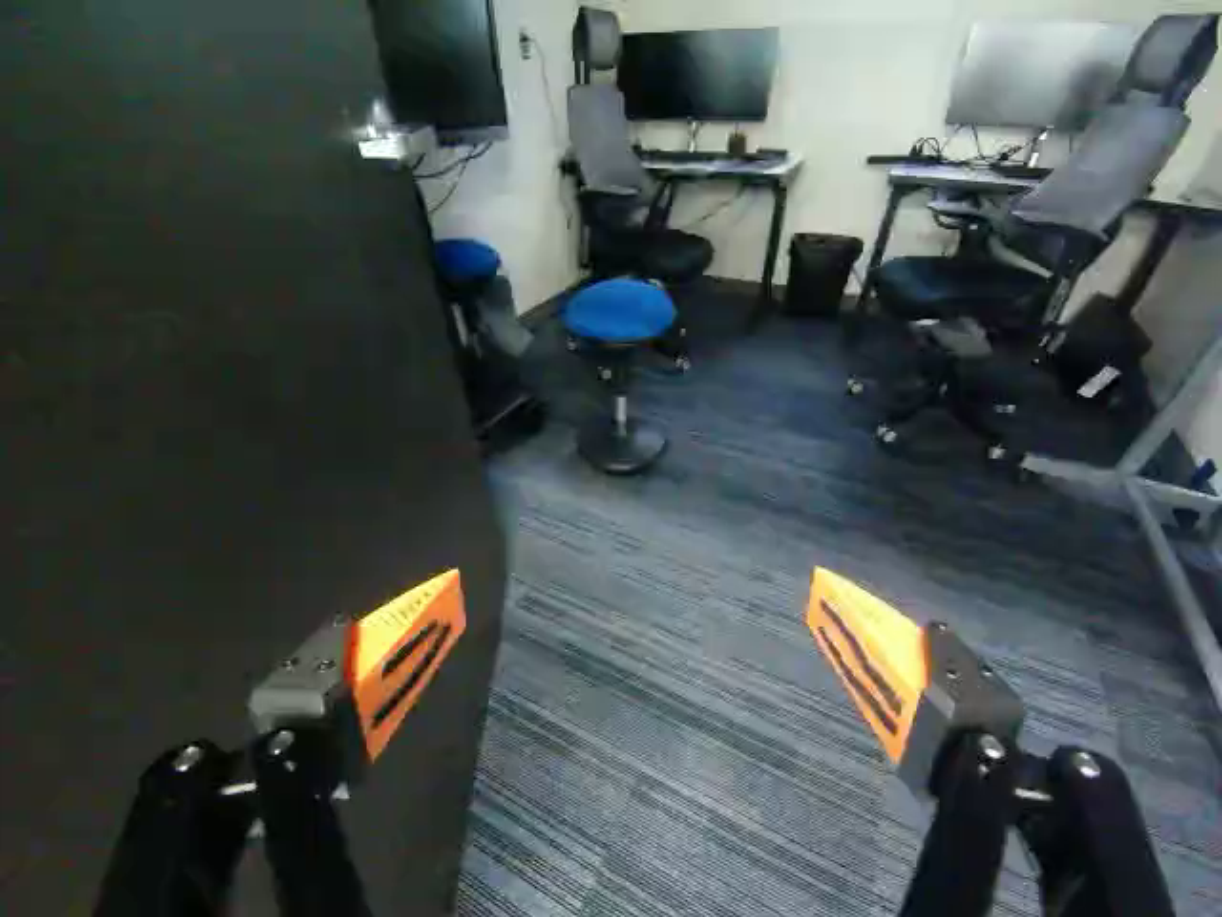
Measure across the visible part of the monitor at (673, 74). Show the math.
Actual size: about 79.8 cm
Endpoints: (619, 74), (772, 74)
Apparent size = 772 - 619 = 153 px
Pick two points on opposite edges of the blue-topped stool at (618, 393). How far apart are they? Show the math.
Actual size: about 60.8 cm
Endpoints: (618, 279), (618, 472)
Apparent size = 472 - 279 = 193 px
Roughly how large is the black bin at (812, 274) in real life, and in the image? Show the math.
Actual size: about 30.8 cm
Endpoints: (790, 272), (846, 278)
Apparent size = sqrt((846 - 790)^2 + (278 - 272)^2) = 56 px
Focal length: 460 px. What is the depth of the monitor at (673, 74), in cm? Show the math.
Depth = focal length * actual size / apparent size = 460 * 79.8 / 153 = 239.9 cm
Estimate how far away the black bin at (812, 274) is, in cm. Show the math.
Depth = focal length * actual size / apparent size = 460 * 30.8 / 56 = 253.0 cm
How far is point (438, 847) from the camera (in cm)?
71.9
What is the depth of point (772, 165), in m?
2.216
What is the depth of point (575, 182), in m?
2.671
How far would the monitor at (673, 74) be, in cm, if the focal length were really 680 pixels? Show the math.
Depth = focal length * actual size / apparent size = 680 * 79.8 / 153 = 354.7 cm
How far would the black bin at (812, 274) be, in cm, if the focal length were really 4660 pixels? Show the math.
Depth = focal length * actual size / apparent size = 4660 * 30.8 / 56 = 2563.0 cm
